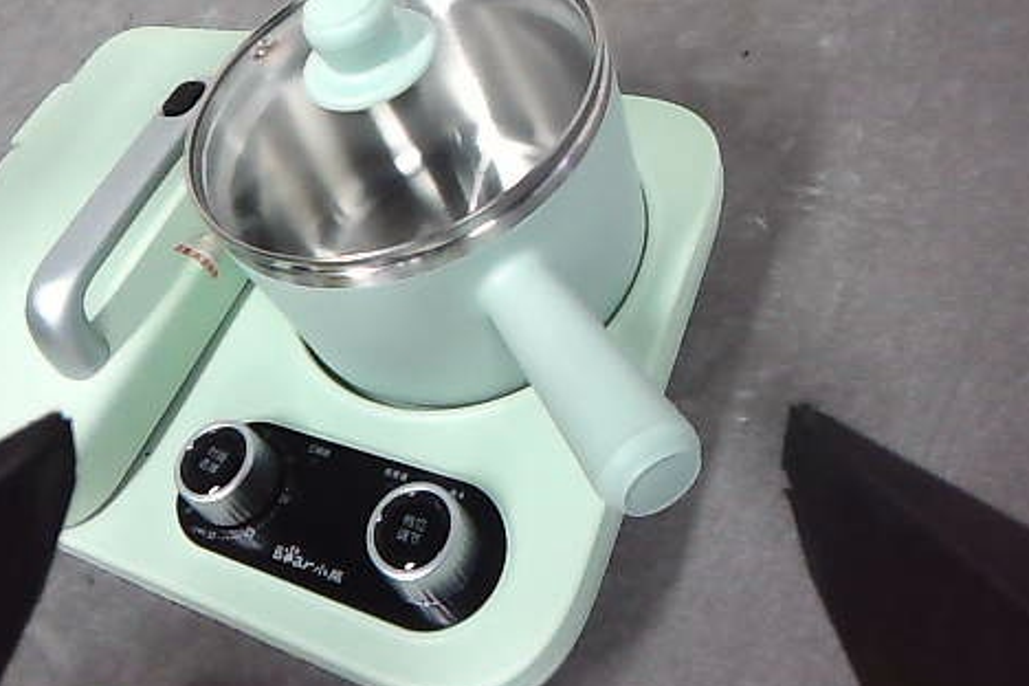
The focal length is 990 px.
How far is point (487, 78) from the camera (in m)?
0.352
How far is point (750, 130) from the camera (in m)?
0.474
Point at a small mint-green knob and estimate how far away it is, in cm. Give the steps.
Position in the image: (374, 47)
Edges: (308, 42), (434, 42)
Apparent size = 434 - 308 = 126 px
Physical size ≈ 4.2 cm
Distance = focal length × physical size / apparent size = 990 × 4.2 / 126 = 33.0 cm
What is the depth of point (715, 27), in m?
0.526
